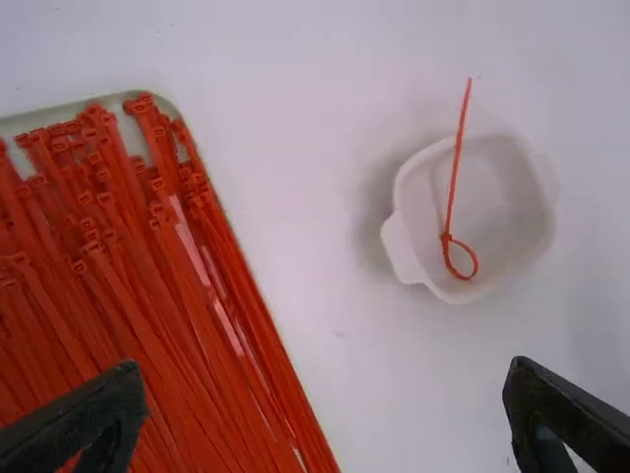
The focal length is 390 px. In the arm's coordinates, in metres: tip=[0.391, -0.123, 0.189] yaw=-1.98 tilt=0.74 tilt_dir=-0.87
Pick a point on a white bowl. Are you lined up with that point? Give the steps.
White bowl: pixel (413, 188)
Spot straight below the gripper: (220, 337)
Gap right in the picture ~ 0.183 m
Gap up in the picture ~ 0.138 m
Picture right, in the arm's axes = (cos(yaw), sin(yaw)) = (cos(-1.98), sin(-1.98)) = (-0.398, -0.917)
Picture up, in the arm's axes = (-sin(yaw), cos(yaw)) = (0.917, -0.398)
Move = gap right * picture right + gap up * picture up = 0.183 * (-0.398, -0.917) + 0.138 * (0.917, -0.398) = (0.054, -0.223) m
New position = tip + move = (0.391, -0.123) + (0.054, -0.223) = (0.445, -0.346) m
Distance to move = sqrt(0.054**2 + (-0.223)**2) = 0.229 m
Lined up (within 0.02 m)? 0.229 >= 0.02, so no
